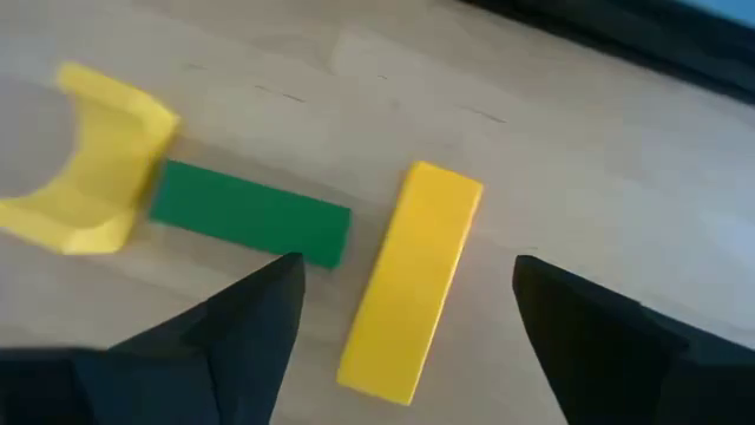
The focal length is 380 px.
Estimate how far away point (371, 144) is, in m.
0.162
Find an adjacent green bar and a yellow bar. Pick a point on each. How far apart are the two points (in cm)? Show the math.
Adjacent green bar: at (250, 213), depth ≈ 14.4 cm
Yellow bar: at (412, 280), depth ≈ 14.1 cm
Difference in the image plane ≈ 6.6 cm
Depth difference = 14.4 - 14.1 = 0.3 cm
Straight-line distance = √(difference in the image plane² + depth difference²) = √(6.6² + 0.3²) = 6.6 cm
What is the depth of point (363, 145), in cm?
16.2
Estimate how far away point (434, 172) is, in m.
0.148
